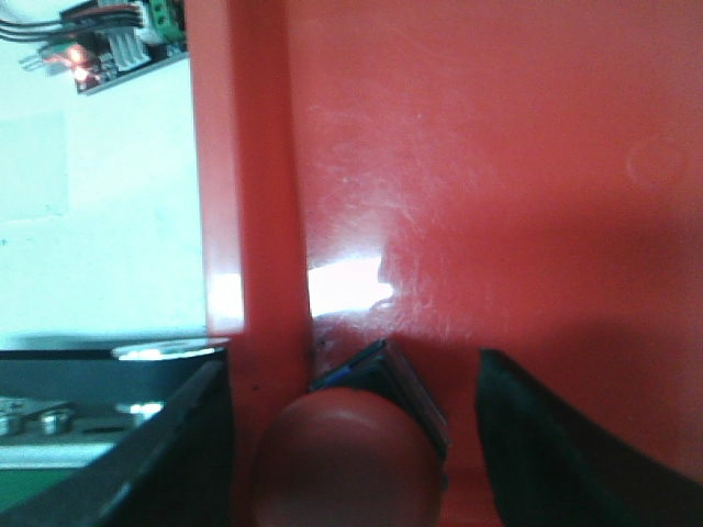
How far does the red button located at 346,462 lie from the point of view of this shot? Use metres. It's roughly 0.105 metres from the lens.
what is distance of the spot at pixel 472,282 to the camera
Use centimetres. It's roughly 18.0 centimetres from the lens.
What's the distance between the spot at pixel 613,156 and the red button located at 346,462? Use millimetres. Roughly 131 millimetres.
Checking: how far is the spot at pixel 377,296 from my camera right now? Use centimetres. 18.4 centimetres.
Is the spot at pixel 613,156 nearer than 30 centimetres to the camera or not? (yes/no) yes
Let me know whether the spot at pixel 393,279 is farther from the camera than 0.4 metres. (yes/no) no
